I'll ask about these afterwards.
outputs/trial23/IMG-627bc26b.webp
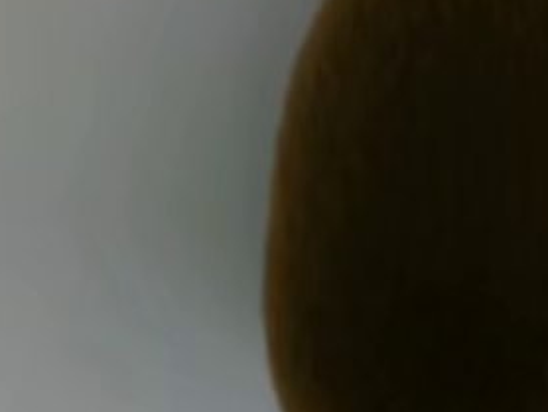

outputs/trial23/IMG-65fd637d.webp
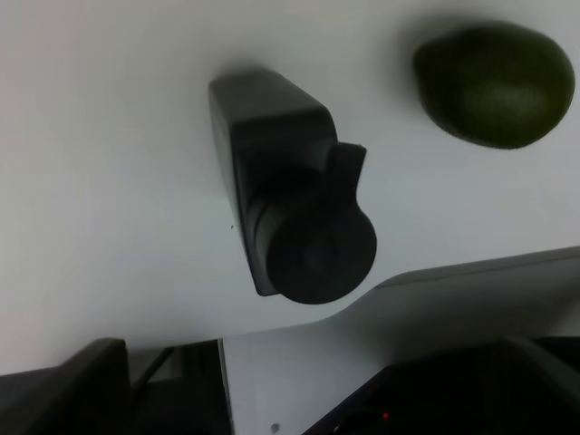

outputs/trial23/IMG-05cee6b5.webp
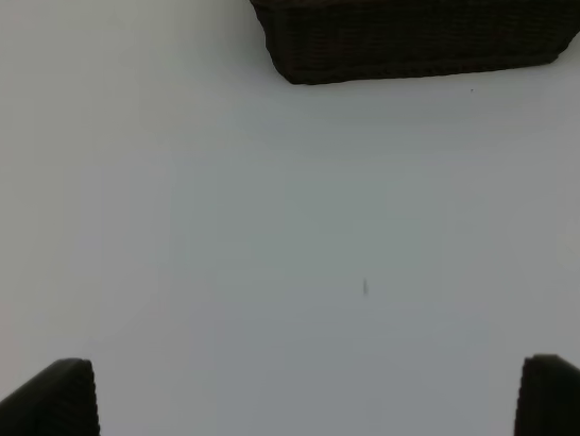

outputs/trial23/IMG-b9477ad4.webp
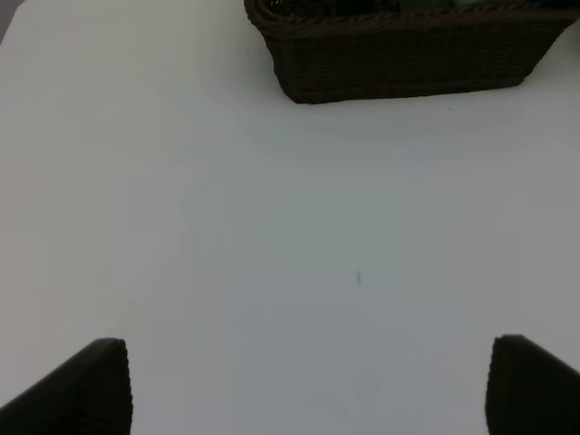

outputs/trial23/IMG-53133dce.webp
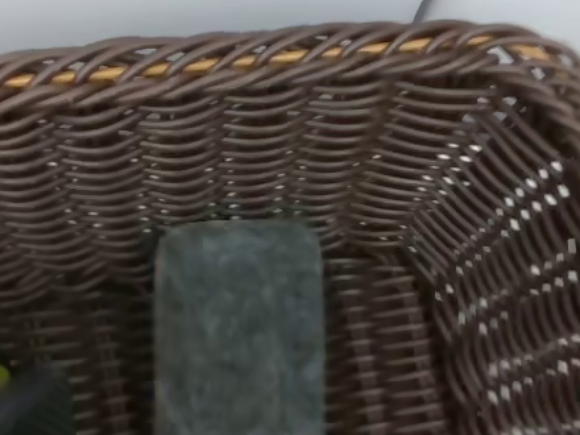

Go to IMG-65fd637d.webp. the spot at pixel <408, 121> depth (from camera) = 29.9 centimeters
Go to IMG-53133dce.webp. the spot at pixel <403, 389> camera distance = 37.6 centimeters
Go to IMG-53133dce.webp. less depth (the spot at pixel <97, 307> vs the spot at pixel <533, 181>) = The spot at pixel <533, 181>
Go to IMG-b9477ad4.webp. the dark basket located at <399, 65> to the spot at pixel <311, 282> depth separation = 6.4 centimeters
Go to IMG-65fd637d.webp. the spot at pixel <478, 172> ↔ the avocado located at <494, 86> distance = 8.4 centimeters
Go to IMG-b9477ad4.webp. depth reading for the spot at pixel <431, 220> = 45.1 centimeters
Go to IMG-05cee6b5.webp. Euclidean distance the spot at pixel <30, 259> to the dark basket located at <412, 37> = 31.3 centimeters
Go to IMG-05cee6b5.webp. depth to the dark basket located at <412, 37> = 48.2 centimeters
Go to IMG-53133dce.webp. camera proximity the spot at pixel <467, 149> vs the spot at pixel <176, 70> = The spot at pixel <176, 70>
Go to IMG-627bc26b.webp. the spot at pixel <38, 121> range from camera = 20.0 centimeters
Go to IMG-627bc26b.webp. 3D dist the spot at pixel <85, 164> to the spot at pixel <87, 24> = 2.3 centimeters
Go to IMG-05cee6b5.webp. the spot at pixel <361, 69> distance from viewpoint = 51.1 centimeters
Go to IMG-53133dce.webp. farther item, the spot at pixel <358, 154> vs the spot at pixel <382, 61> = The spot at pixel <358, 154>
